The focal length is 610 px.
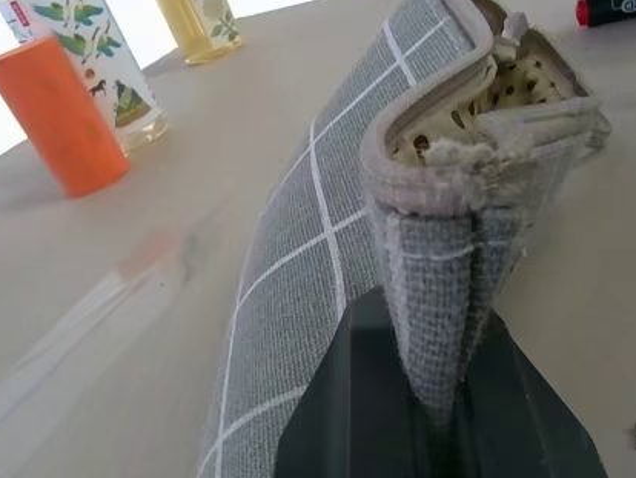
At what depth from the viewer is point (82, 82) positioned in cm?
42.6

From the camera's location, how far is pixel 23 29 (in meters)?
0.430

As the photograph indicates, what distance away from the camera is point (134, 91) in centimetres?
47.0

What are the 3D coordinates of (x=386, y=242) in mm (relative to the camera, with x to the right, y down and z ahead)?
(7, 0, 62)

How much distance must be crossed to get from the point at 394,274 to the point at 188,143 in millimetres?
407

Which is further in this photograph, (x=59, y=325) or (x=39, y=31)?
(x=39, y=31)

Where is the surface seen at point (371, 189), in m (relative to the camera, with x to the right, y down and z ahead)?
(0.006, -0.005, 0.063)

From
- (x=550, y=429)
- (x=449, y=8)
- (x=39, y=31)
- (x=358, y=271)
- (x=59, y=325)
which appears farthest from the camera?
(x=39, y=31)

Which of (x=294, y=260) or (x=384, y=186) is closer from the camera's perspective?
(x=384, y=186)

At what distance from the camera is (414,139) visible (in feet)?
0.275

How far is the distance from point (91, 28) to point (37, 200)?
13.2 cm

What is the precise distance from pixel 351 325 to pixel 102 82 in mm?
431

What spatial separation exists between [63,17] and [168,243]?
0.216 m

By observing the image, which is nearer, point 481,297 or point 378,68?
point 481,297

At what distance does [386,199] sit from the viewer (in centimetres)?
6.1

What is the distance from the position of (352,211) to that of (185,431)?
0.323ft

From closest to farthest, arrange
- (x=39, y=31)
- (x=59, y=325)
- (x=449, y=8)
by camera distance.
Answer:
1. (x=449, y=8)
2. (x=59, y=325)
3. (x=39, y=31)

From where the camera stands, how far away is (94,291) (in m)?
0.293

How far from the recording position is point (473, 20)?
0.460ft

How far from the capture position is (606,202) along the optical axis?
0.676 feet

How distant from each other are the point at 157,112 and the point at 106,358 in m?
0.292

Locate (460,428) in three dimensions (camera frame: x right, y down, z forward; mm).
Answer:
(15, 19, 61)

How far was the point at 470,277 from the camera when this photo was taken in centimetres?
6.0
